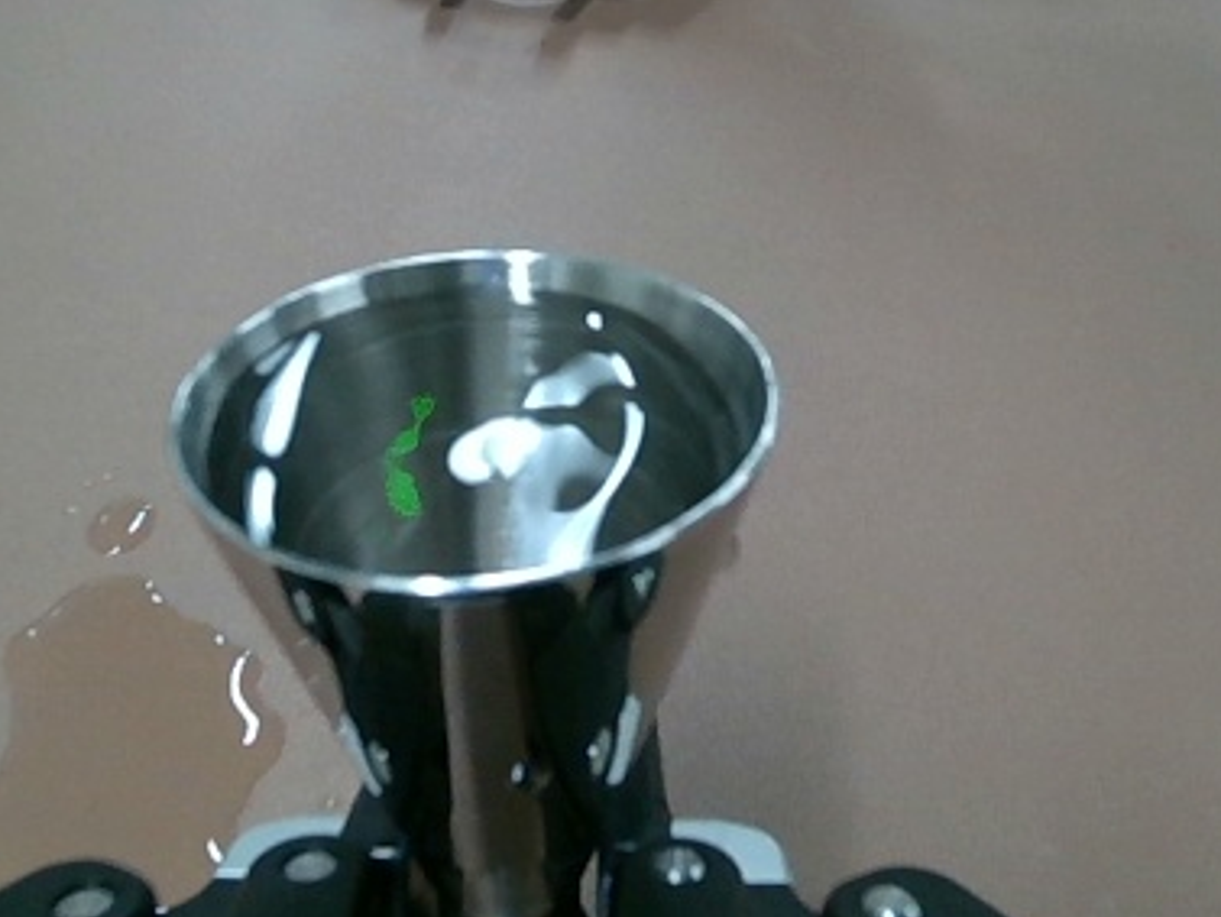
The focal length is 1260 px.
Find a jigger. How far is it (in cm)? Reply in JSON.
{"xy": [467, 468], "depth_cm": 11.9}
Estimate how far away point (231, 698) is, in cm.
22.2
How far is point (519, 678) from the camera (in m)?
0.09
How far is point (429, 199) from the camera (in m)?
0.35
